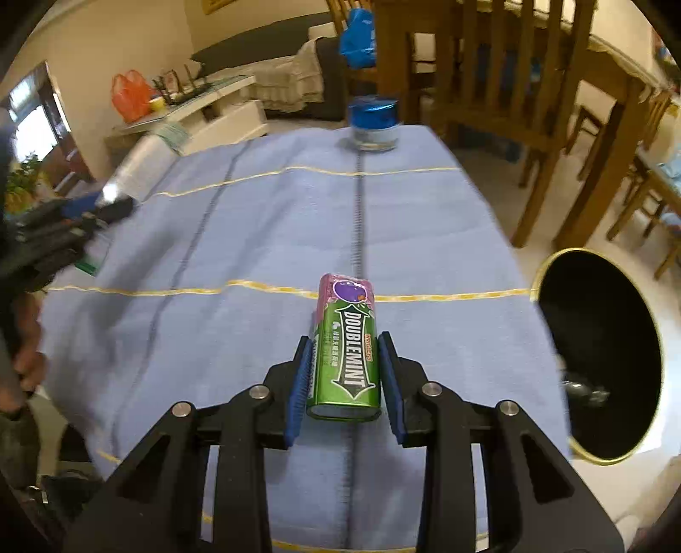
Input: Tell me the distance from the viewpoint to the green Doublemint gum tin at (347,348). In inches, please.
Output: 4.3
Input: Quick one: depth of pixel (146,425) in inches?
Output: 4.8
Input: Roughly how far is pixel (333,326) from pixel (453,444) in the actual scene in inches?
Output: 2.9
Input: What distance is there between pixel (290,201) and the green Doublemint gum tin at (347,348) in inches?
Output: 7.0
